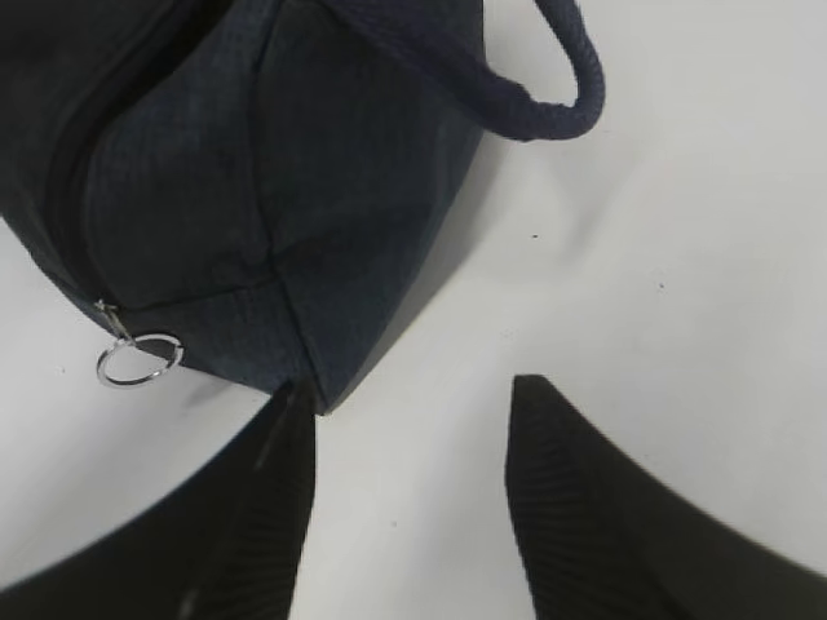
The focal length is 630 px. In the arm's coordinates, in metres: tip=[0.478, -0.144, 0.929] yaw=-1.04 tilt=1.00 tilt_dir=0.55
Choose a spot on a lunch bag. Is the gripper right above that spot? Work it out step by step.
Lunch bag: at (322, 168)
Spot straight below the gripper: (416, 563)
Error right in the image ≈ -0.026 m
Error up in the image ≈ 0.092 m
Image right, in the arm's axes = (cos(yaw), sin(yaw)) = (cos(-1.04), sin(-1.04)) = (0.506, -0.862)
Image up, in the arm's axes = (-sin(yaw), cos(yaw)) = (0.862, 0.506)
Move = error right × image right + error up × image up = -0.026 × (0.506, -0.862) + 0.092 × (0.862, 0.506) = (0.066, 0.069) m
Target = tip + move = (0.478, -0.144) + (0.066, 0.069) = (0.544, -0.075) m
Length of the move = √(0.066² + 0.069²) = 0.095 m
Lined up (within 0.02 m)? 0.095 ≥ 0.02, so no
